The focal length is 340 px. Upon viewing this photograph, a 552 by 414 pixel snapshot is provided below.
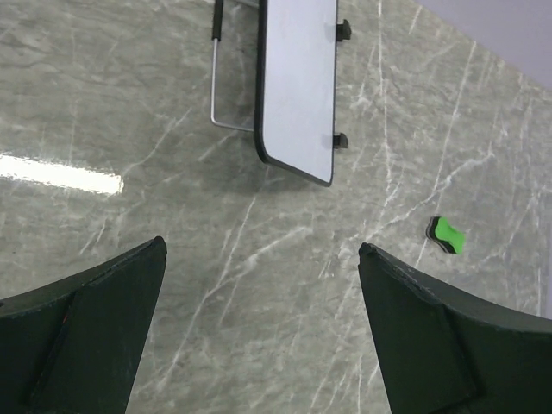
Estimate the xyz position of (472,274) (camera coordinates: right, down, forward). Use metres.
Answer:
(0.354, 0.117, 0.600)

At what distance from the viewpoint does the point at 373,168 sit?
49.2cm

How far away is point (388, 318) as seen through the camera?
0.113 meters

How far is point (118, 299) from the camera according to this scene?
0.106 meters

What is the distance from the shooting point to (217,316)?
14.86 inches

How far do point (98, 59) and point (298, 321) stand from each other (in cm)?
36.6

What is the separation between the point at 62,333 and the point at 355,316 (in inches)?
17.40

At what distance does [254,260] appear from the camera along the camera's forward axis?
40.0 centimetres

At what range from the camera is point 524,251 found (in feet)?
2.244

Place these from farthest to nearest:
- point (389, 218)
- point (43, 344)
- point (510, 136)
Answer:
point (510, 136)
point (389, 218)
point (43, 344)

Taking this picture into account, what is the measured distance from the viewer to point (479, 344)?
0.062 meters

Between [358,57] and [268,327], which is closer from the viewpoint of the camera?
[268,327]

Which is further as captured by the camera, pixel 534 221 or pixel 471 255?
pixel 534 221

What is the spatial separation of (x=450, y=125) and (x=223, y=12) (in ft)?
1.370

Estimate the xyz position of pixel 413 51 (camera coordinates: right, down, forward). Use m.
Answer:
(0.222, -0.253, 0.536)

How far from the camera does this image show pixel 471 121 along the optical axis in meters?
0.606

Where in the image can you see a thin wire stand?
(214, 83)

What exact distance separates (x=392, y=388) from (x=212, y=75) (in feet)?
1.172
